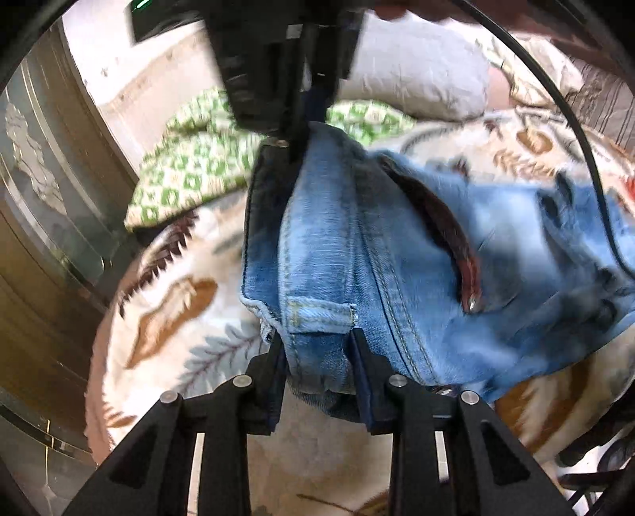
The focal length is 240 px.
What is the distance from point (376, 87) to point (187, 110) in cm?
46.8

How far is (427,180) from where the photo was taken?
16.0cm

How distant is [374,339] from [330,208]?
2.53 inches

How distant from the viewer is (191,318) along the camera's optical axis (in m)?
0.244

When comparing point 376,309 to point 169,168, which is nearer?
point 376,309

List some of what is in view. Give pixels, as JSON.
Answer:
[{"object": "cable", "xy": [581, 134]}]

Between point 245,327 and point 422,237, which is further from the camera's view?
point 245,327

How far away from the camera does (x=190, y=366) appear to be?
202 mm

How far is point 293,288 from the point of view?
0.098 metres

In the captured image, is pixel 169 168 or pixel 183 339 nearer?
pixel 183 339

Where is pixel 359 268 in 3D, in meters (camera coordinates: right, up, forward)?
(0.020, 0.002, 0.111)

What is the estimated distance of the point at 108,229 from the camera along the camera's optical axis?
0.660 metres

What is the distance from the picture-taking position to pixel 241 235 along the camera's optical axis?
338mm

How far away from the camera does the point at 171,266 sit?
1.134 ft

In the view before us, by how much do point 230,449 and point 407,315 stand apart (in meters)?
0.092

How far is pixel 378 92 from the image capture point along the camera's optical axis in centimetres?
42.5

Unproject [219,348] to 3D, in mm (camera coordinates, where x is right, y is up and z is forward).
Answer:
(-90, -70, 207)

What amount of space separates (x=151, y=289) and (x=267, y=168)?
30.1 cm
